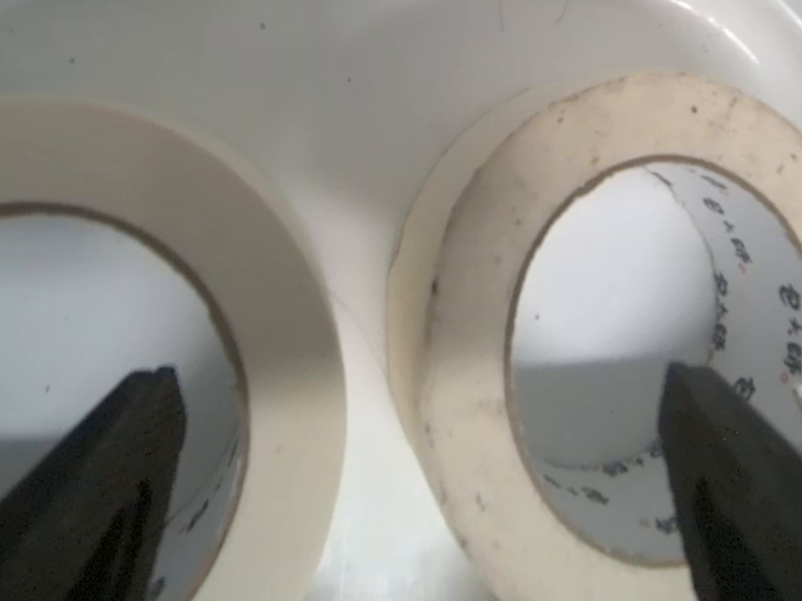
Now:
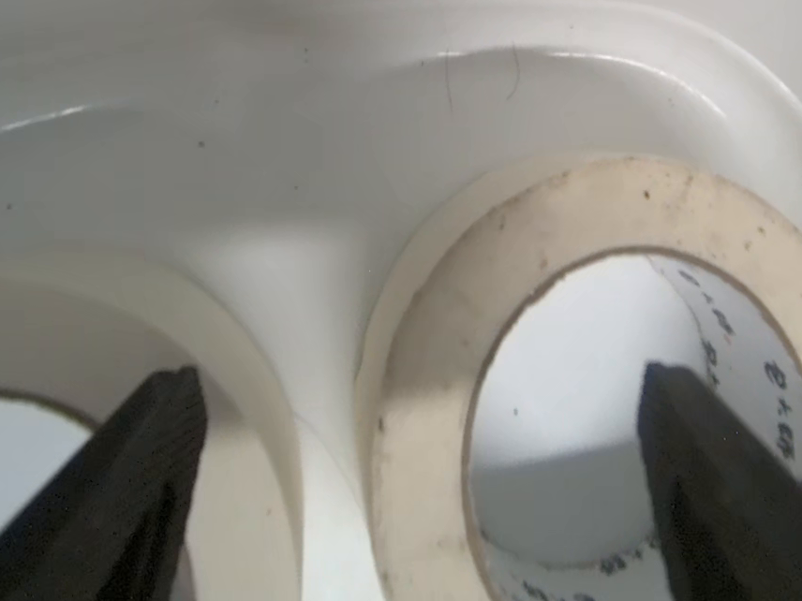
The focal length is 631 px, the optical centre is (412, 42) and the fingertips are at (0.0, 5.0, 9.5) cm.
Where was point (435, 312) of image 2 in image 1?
[494, 189]
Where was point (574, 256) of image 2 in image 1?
[624, 157]
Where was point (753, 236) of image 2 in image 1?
[786, 161]
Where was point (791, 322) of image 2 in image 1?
out of view
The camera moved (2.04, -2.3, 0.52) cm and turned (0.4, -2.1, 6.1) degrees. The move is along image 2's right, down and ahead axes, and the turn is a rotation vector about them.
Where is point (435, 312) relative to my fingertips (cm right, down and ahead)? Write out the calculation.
Same point in image 1: (494, 189)
Lens distortion: small
Corrected for the turn = (494, 189) rotated by (-0.4, 2.1, -6.1) degrees = (533, 184)
Parallax in y = 184 - 312 = -128 px
Pixels from centre = 184 - 42 = 142 px
Depth = (focal length * move down - pixels from centre * move ahead) / parallax = (631 * (-2.3) - 142 * 0.52) / (-128) = (-1451.3 - 73.84) / (-128) = -1525.14 / (-128) = 11.9 cm
Right of the camera: about 0.4 cm
Down from the camera: about 4.8 cm
Offset = (right, down, depth) - fingertips = (0.4, 4.8, 11.9) - (0.0, 5.0, 9.5) = (0.4, -0.2, 2.4) cm
Between the fingers? no
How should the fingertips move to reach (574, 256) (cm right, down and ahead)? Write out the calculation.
Same point in image 1: (624, 157)
Lens distortion: small
Corrected for the turn = (624, 157) rotated by (-0.4, 2.1, -6.1) degrees = (662, 138)
Parallax in y = 138 - 256 = -118 px
Pixels from centre = 138 - 42 = 96 px
Depth = (focal length * move down - pixels from centre * move ahead) / parallax = (631 * (-2.3) - 96 * 0.52) / (-118) = (-1451.3 - 49.92) / (-118) = -1501.22 / (-118) = 12.7 cm
Right of the camera: about 3.3 cm
Down from the camera: about 4.0 cm
Offset = (right, down, depth) - fingertips = (3.3, 4.0, 12.7) - (0.0, 5.0, 9.5) = (3.3, -1.0, 3.2) cm
Between the fingers? no
